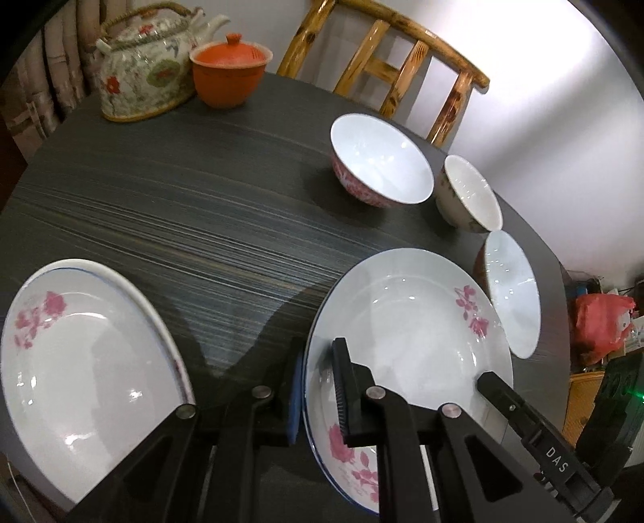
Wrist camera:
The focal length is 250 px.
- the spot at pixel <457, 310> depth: 6.8 inches
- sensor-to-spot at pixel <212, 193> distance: 7.4 inches
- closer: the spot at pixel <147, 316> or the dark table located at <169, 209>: the spot at pixel <147, 316>
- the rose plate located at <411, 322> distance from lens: 6.4 inches
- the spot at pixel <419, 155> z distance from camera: 8.9 inches
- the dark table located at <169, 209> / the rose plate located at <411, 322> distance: 8.1 inches
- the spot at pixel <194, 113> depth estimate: 8.1 inches
